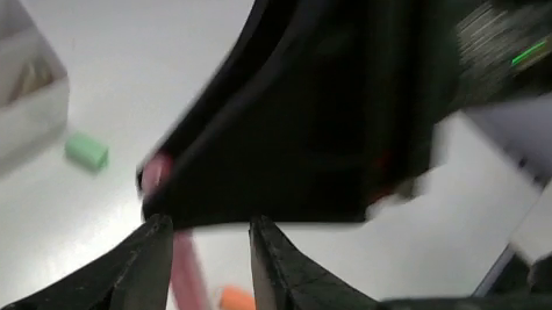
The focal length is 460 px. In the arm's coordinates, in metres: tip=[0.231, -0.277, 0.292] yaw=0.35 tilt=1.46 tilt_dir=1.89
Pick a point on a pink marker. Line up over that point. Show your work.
Pink marker: at (186, 274)
Going straight down, the gripper lands at: (207, 227)
Offset right in the image ≈ -0.002 m
Offset up in the image ≈ -0.009 m
Image right, in the arm's axes = (cos(yaw), sin(yaw)) = (cos(0.35), sin(0.35)) = (0.939, 0.343)
Image up, in the arm's axes = (-sin(yaw), cos(yaw)) = (-0.343, 0.939)
Move = offset right × image right + offset up × image up = -0.002 × (0.939, 0.343) + (-0.009) × (-0.343, 0.939) = (0.001, -0.009) m
Target = tip + move = (0.231, -0.277) + (0.001, -0.009) = (0.232, -0.286) m
Length of the move = √(0.001² + (-0.009)²) = 0.009 m
Lined up to begin with (within 0.02 m)? 0.009 < 0.02, so yes
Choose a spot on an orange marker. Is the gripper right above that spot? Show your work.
Orange marker: at (236, 301)
Going straight down, the gripper lands at: (207, 227)
Offset right in the image ≈ 0.086 m
Offset up in the image ≈ 0.059 m (as if seen from straight overhead; perspective puts the point's pixel below the landing spot)
Image right, in the arm's axes = (cos(yaw), sin(yaw)) = (cos(0.35), sin(0.35)) = (0.939, 0.343)
Image up, in the arm's axes = (-sin(yaw), cos(yaw)) = (-0.343, 0.939)
Move = offset right × image right + offset up × image up = 0.086 × (0.939, 0.343) + 0.059 × (-0.343, 0.939) = (0.061, 0.085) m
Target = tip + move = (0.231, -0.277) + (0.061, 0.085) = (0.292, -0.192) m
Length of the move = √(0.061² + 0.085²) = 0.105 m
Lined up (within 0.02 m)? 0.105 ≥ 0.02, so no
